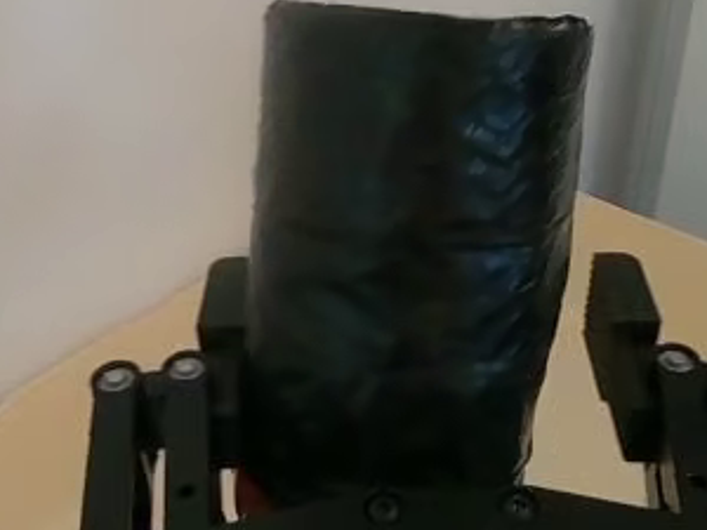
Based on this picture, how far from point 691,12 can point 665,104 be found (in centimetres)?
8.7

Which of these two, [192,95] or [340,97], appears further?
[192,95]

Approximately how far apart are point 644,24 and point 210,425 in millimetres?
764

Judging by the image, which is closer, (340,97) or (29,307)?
(340,97)

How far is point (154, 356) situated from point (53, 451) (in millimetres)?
67

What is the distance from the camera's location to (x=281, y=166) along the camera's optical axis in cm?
13.3

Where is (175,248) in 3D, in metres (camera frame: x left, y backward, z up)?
(0.087, -0.459, 0.009)

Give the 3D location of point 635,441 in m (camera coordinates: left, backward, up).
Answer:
(-0.045, -0.148, -0.028)

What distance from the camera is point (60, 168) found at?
1.266 feet

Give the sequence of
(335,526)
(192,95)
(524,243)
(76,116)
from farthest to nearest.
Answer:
1. (192,95)
2. (76,116)
3. (524,243)
4. (335,526)

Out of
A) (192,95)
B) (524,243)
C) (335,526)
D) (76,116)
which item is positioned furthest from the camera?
(192,95)

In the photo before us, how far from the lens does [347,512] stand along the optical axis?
0.112 metres

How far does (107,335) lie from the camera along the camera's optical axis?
442 millimetres

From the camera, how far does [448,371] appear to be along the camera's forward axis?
13.5 centimetres

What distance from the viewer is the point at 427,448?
140 mm

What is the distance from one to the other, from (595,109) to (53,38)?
0.547 meters

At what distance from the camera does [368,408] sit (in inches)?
5.36

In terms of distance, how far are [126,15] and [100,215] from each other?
0.088 meters

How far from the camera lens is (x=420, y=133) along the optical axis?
4.73 inches

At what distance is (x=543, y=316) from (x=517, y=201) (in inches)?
0.86

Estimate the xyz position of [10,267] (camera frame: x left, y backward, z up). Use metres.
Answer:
(0.139, -0.384, -0.001)

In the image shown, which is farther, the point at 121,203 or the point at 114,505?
the point at 121,203

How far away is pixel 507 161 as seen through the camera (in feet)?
0.407
